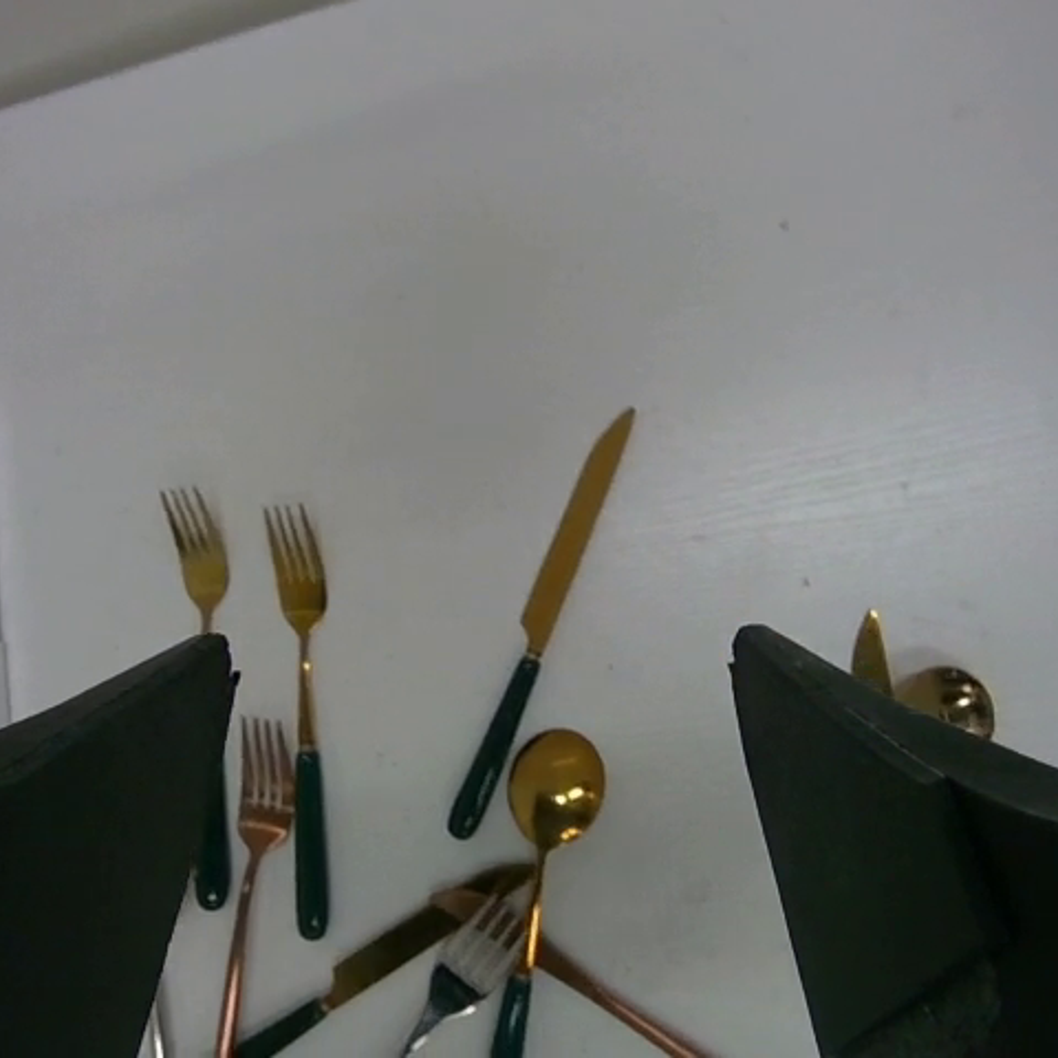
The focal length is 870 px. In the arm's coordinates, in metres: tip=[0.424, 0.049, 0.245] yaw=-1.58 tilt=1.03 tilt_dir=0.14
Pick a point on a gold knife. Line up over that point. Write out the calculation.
Gold knife: at (563, 563)
Going straight down, the gripper lands at: (627, 651)
Gap right in the picture ≈ -0.026 m
Gap up in the picture ≈ 0.038 m
Picture right, in the arm's axes = (cos(yaw), sin(yaw)) = (cos(-1.58), sin(-1.58)) = (-0.009, -1.000)
Picture up, in the arm's axes = (-sin(yaw), cos(yaw)) = (1.000, -0.009)
Move = gap right × picture right + gap up × picture up = -0.026 × (-0.009, -1.000) + 0.038 × (1.000, -0.009) = (0.038, 0.026) m
Target = tip + move = (0.424, 0.049) + (0.038, 0.026) = (0.462, 0.075) m
Length of the move = √(0.038² + 0.026²) = 0.046 m
Lined up already (within 0.02 m)? 0.046 ≥ 0.02, so no
